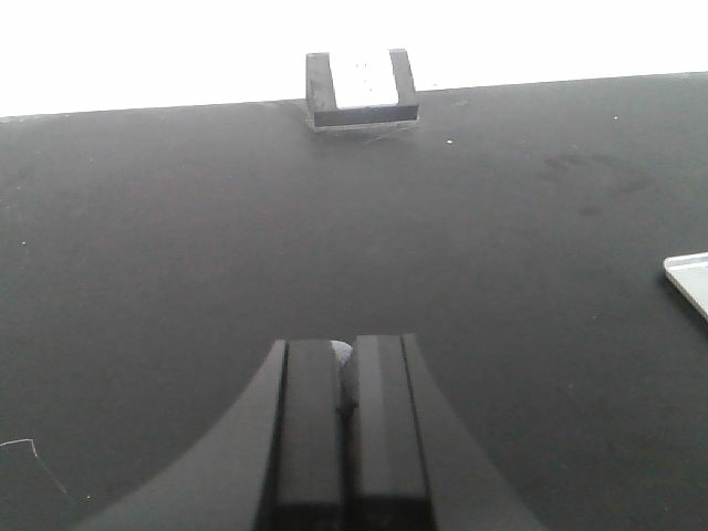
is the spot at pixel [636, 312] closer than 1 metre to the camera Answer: Yes
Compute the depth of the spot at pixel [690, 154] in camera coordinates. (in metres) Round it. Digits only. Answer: 0.71
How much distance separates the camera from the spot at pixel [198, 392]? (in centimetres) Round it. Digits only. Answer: 42
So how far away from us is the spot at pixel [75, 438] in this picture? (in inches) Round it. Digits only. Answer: 15
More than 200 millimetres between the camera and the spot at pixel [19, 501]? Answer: Yes
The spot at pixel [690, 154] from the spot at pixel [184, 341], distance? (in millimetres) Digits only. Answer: 661
